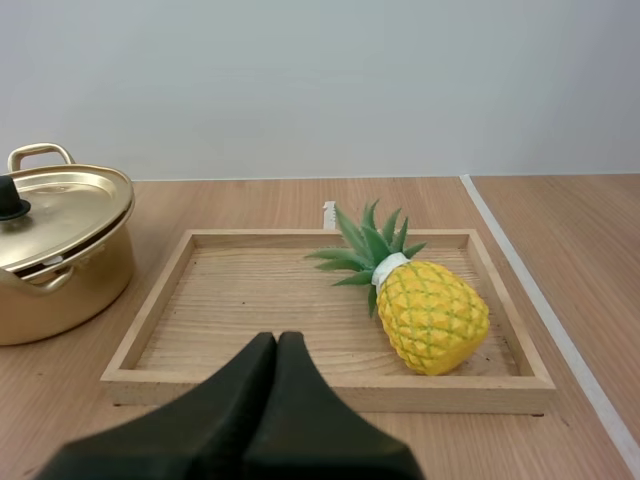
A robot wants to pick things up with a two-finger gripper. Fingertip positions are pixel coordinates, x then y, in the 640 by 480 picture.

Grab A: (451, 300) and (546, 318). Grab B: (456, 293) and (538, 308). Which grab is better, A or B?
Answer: B

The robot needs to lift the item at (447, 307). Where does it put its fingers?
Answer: [[360, 304], [490, 317]]

